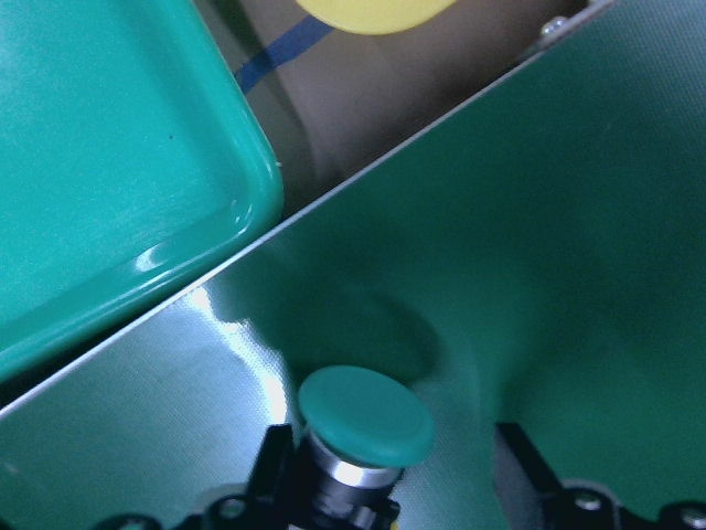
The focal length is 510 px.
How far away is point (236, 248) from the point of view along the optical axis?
7.54 inches

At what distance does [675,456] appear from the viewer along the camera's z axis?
0.15m

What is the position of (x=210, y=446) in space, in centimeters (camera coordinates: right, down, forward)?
(-4.7, 5.9, 16.2)

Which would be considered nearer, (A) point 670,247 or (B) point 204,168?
(A) point 670,247

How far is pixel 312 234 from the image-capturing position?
14.7 centimetres

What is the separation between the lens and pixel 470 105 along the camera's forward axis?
0.450ft

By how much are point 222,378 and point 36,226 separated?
0.12 m

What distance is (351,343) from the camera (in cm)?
15.3

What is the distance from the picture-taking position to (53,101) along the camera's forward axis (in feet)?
0.68

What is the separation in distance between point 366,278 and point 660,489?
0.367 feet

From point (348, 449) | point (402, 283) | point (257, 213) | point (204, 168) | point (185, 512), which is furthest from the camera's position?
point (204, 168)

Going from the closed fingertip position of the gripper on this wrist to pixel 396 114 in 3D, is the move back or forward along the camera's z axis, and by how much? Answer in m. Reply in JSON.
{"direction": "forward", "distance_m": 0.045}

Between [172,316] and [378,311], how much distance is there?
6.2cm

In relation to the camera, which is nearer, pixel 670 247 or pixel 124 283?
pixel 670 247

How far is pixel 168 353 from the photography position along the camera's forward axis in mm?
156

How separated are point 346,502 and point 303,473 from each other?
1.3 cm

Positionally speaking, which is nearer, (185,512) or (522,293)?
(185,512)

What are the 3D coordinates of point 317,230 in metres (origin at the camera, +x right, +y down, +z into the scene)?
(-0.012, -0.009, 0.146)

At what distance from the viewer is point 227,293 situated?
15.1 centimetres

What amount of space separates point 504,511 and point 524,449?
0.088ft

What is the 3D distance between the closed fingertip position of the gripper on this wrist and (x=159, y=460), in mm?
76

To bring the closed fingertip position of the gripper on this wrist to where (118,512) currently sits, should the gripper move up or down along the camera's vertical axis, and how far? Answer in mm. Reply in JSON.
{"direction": "down", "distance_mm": 24}

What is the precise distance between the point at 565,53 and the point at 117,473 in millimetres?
184

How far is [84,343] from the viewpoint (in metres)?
0.21

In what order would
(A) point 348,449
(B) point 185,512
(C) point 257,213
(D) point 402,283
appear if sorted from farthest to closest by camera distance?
(C) point 257,213, (D) point 402,283, (A) point 348,449, (B) point 185,512

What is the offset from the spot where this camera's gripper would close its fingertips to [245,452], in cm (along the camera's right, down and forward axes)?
(-4.7, 0.0, 0.2)

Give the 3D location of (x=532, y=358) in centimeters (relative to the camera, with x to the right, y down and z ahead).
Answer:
(5.1, 2.9, 15.1)
